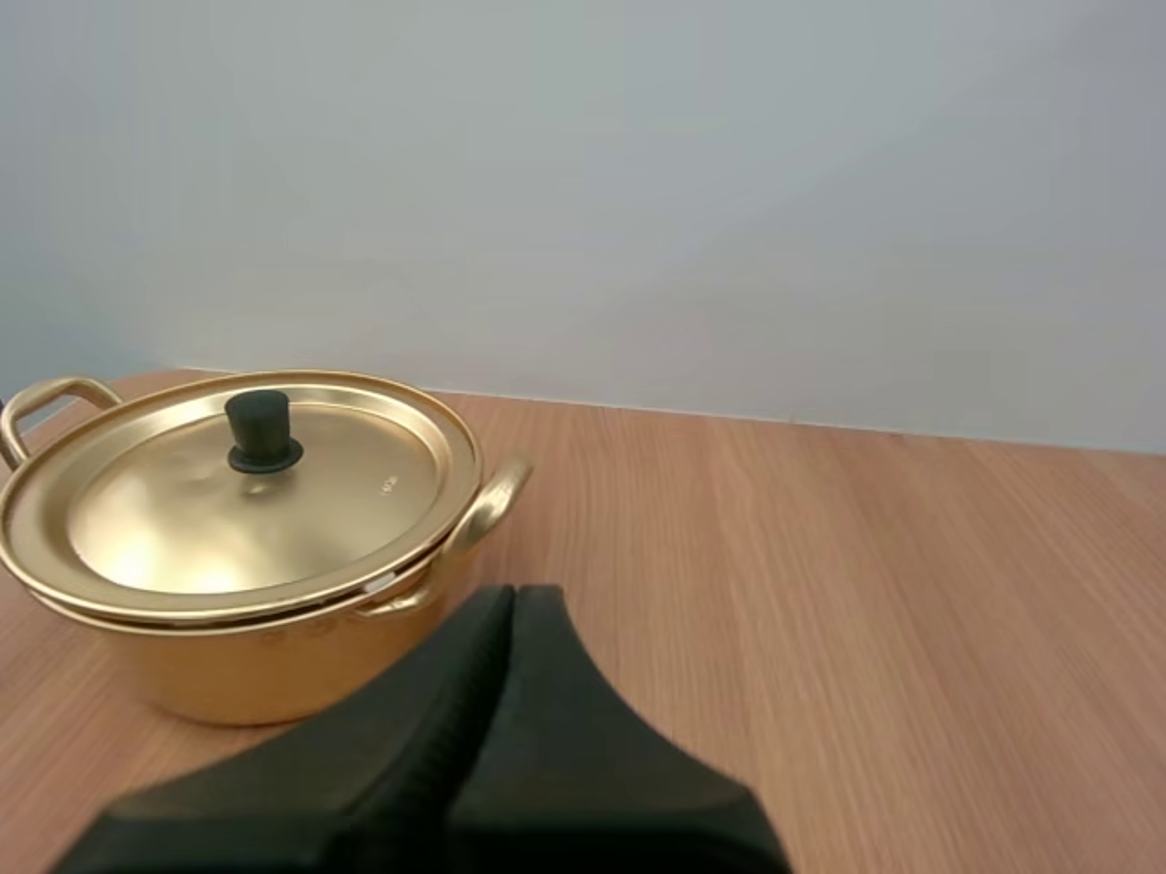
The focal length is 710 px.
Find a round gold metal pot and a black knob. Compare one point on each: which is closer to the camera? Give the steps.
Round gold metal pot: at (252, 583), depth ≈ 22.0 cm
Black knob: at (265, 447), depth ≈ 26.3 cm
Depths: 22.0 < 26.3
Answer: round gold metal pot
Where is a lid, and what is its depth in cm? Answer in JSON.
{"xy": [245, 496], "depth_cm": 25.1}
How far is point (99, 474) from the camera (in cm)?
26.9
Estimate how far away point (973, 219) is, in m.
0.431
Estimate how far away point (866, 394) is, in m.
0.493
